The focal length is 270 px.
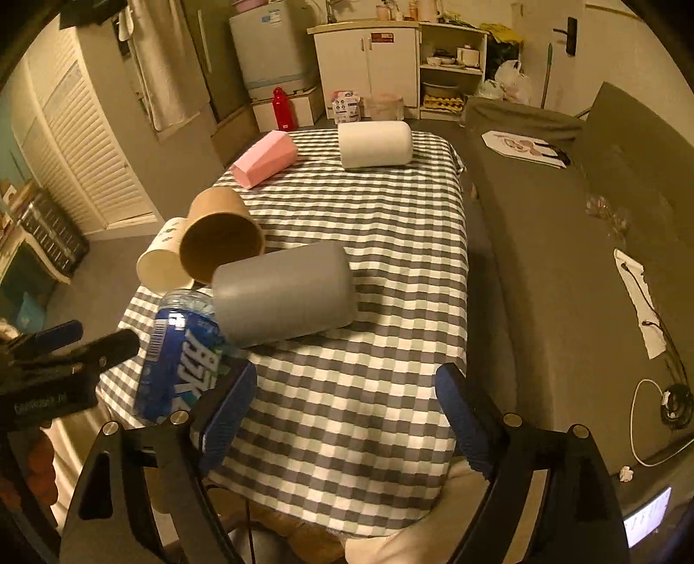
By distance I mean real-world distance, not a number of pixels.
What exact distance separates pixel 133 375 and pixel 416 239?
345mm

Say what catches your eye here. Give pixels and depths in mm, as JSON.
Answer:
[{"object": "dark sofa", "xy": [564, 260], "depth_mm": 472}, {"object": "blue label", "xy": [182, 360], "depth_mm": 159}, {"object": "grey cup", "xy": [282, 295], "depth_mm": 179}]

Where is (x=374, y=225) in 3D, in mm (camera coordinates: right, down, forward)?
(30, -73, 289)

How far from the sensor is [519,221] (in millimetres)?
556

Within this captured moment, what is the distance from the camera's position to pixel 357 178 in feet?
1.16

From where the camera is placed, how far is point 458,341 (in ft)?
0.67

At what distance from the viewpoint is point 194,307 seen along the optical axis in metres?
0.18

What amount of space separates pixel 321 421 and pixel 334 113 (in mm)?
1983

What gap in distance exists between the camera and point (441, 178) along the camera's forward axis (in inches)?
13.19

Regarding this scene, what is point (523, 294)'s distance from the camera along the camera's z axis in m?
0.48

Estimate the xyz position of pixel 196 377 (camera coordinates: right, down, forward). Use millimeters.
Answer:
(-108, 62, 164)

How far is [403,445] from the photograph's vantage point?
16.4 cm

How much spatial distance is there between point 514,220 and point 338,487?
67.1 cm

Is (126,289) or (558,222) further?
(126,289)

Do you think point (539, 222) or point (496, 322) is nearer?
point (539, 222)

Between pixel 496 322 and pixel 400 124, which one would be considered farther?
pixel 496 322

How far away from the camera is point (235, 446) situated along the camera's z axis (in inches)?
6.77

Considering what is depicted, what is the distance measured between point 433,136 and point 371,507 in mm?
542
